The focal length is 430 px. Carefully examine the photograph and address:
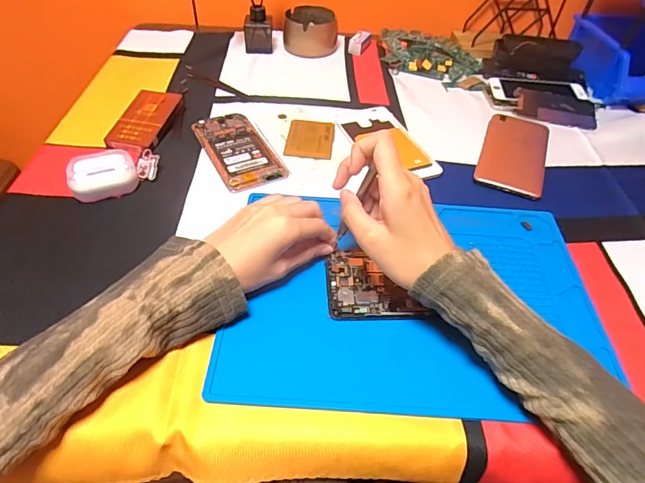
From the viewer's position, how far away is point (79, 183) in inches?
17.20

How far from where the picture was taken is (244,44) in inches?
27.84

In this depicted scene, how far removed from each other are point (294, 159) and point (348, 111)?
133 mm

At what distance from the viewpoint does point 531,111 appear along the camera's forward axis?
0.611 m

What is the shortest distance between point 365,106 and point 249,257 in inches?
13.71

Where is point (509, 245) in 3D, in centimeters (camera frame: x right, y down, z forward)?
(18.5, 0.5, 43.3)

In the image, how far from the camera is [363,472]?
1.013ft

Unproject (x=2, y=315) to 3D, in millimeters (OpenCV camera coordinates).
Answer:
(-267, 62, 359)

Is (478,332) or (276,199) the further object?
(276,199)

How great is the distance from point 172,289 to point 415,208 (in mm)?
185

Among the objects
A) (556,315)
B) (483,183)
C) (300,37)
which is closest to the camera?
(556,315)

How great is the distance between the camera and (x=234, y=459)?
300mm

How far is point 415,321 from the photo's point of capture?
1.182ft

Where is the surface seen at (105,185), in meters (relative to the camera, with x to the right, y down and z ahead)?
(-0.224, -0.057, 0.446)

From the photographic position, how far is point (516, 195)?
484 millimetres

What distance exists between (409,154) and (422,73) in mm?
225

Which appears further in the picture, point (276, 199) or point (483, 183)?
point (483, 183)

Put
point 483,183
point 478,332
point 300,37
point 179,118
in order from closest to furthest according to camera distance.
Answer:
point 478,332 → point 483,183 → point 179,118 → point 300,37

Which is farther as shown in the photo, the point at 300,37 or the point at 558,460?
the point at 300,37

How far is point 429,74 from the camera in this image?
0.676 meters

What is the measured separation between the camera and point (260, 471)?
0.307 metres

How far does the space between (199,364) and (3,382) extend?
0.121m

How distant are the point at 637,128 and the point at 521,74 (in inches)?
7.05
